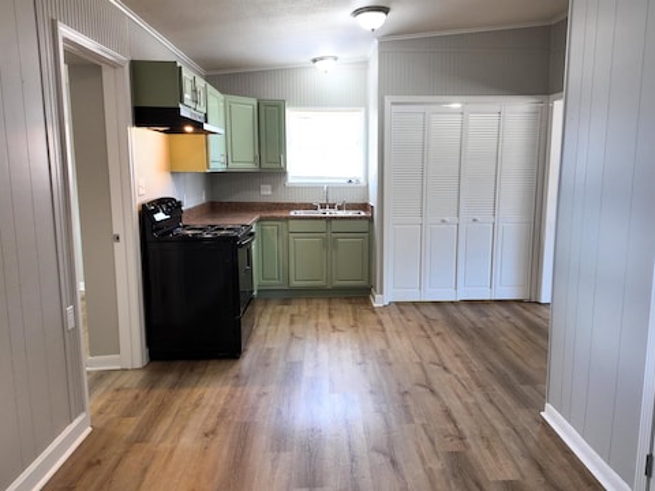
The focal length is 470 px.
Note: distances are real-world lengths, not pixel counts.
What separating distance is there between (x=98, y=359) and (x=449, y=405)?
2527 millimetres

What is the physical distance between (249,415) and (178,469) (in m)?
0.57

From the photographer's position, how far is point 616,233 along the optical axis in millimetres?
2037

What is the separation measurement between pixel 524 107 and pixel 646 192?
10.9 feet

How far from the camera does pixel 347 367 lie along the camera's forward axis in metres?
3.51

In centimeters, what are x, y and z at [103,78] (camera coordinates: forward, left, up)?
(324, 149, 111)

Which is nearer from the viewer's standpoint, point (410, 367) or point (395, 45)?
point (410, 367)

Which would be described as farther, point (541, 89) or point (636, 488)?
point (541, 89)

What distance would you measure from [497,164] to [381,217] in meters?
1.37

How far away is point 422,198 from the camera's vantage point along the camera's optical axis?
16.3ft

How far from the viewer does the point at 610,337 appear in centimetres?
208

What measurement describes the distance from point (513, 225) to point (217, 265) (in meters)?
3.20

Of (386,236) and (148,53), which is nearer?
(148,53)

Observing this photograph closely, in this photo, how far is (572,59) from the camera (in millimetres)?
2415

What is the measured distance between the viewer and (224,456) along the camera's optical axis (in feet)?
7.98

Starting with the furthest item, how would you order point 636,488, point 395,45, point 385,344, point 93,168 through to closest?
point 395,45, point 385,344, point 93,168, point 636,488

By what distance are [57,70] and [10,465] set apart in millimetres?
1859

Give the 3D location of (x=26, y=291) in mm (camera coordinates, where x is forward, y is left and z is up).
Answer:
(2225, 1354, -207)

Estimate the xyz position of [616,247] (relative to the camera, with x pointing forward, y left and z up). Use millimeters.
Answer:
(2041, -1309, -9)

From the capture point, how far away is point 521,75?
15.6ft

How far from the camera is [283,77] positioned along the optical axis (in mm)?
5704

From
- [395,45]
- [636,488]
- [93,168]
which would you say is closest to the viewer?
[636,488]

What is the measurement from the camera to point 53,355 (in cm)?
244
